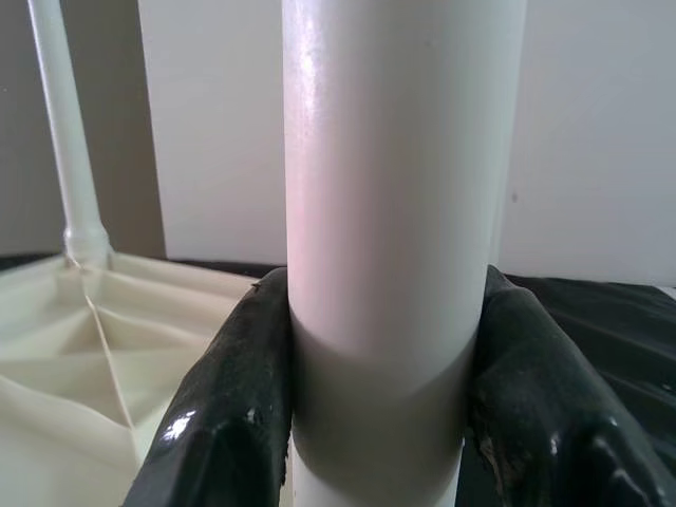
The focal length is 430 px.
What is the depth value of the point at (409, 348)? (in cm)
~6.4 cm

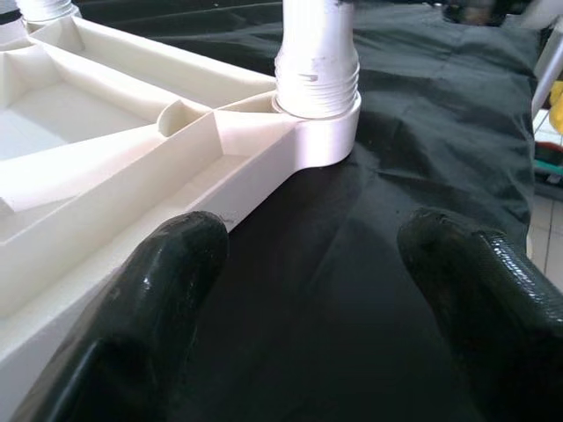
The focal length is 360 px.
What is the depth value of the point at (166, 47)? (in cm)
~29.6 cm

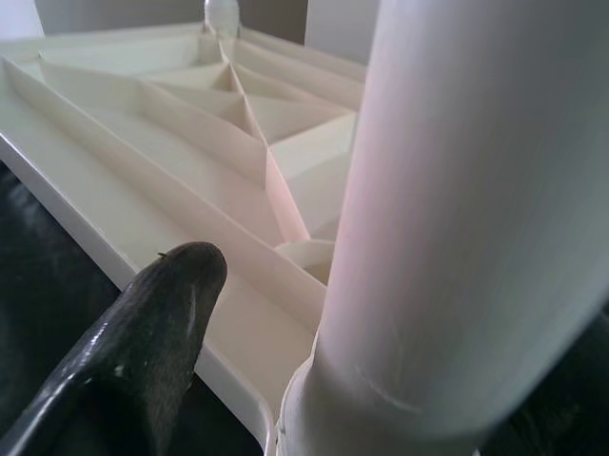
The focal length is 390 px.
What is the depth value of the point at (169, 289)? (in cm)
~7.1 cm

